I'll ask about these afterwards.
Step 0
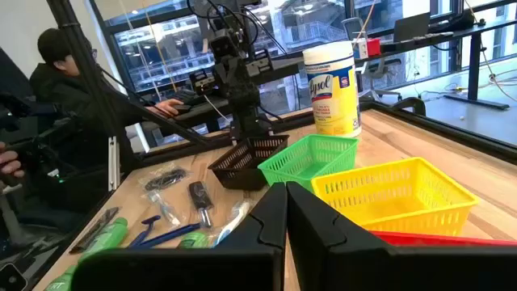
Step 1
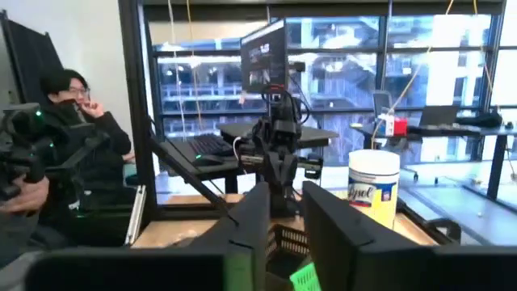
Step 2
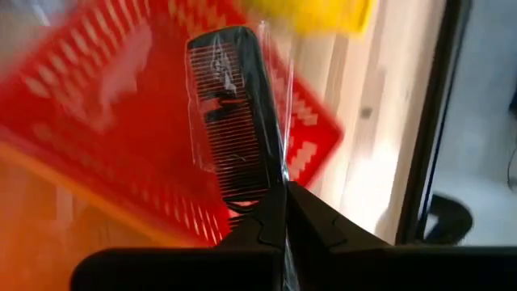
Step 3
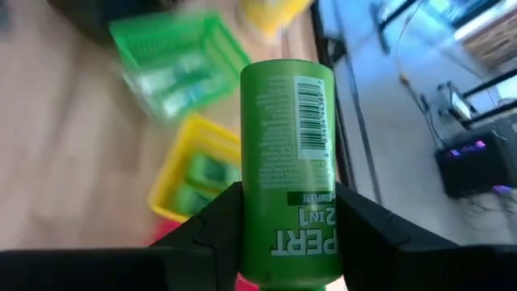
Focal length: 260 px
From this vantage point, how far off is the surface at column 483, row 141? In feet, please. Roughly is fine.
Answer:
Around 7 feet.
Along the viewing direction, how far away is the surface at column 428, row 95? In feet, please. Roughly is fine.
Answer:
Around 9 feet.
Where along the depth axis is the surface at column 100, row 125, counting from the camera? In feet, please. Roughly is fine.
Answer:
Around 1 foot.
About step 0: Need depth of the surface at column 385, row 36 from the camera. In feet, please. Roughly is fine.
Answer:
Around 11 feet.
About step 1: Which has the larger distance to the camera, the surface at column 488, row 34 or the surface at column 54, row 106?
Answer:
The surface at column 488, row 34.
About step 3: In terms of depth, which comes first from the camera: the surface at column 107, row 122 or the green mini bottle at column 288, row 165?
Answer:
The green mini bottle at column 288, row 165.
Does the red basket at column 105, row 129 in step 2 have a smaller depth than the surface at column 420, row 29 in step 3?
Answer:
Yes.
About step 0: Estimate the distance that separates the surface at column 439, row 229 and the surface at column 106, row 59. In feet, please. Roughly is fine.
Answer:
Around 12 feet.
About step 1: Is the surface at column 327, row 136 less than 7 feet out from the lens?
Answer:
Yes.
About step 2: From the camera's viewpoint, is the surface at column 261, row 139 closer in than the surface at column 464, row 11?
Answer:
Yes.
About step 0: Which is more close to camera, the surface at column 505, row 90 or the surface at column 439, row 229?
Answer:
The surface at column 439, row 229.
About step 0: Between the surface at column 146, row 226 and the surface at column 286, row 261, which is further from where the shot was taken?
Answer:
The surface at column 146, row 226.
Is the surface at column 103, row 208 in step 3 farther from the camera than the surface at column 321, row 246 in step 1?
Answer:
Yes.
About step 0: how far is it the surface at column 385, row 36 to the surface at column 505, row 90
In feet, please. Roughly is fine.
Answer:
Around 5 feet.
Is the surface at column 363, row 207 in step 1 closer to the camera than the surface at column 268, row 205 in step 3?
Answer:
No.
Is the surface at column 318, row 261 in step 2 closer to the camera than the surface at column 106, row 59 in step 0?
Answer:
Yes.
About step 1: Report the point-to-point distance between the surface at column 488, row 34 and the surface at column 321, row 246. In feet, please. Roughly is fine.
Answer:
Around 15 feet.
